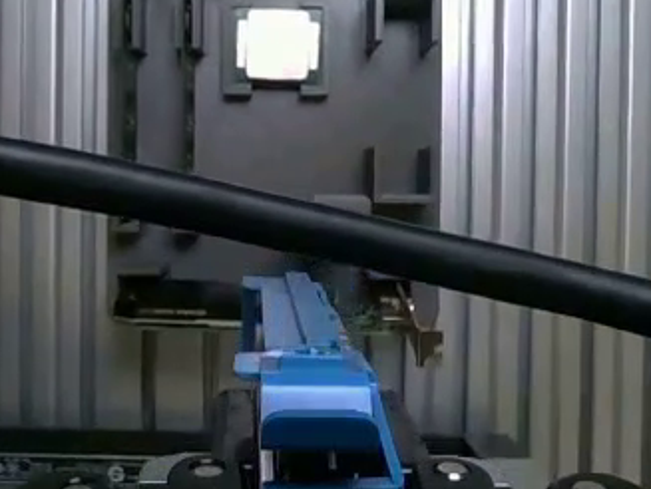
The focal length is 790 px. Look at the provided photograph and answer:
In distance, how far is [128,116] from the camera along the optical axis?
46.4 centimetres

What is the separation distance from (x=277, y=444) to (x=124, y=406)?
398 millimetres

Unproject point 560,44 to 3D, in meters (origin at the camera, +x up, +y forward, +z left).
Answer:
(0.127, 0.505, -0.148)

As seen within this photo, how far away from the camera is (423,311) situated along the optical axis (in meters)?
0.497

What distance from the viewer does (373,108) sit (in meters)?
0.487

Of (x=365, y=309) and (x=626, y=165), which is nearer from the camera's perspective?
(x=365, y=309)

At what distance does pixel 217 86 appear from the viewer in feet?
1.564

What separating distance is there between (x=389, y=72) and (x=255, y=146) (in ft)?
0.309

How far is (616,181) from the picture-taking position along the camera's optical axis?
0.511 meters

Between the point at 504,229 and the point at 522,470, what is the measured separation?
0.486ft

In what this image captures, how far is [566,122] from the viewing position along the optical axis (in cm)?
50.9

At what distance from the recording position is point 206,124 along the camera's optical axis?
47.9cm

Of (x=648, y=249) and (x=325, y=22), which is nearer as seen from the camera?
(x=325, y=22)

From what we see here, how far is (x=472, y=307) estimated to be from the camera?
0.509m

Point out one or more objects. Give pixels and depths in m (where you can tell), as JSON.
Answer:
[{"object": "black cable", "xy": [14, 169]}, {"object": "disk", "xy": [301, 325]}, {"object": "grey parts holder", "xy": [281, 144], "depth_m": 0.484}]

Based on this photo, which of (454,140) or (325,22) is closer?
(325,22)

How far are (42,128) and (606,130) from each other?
35.6cm

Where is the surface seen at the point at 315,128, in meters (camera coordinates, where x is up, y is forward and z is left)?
(0.072, 0.484, 0.007)
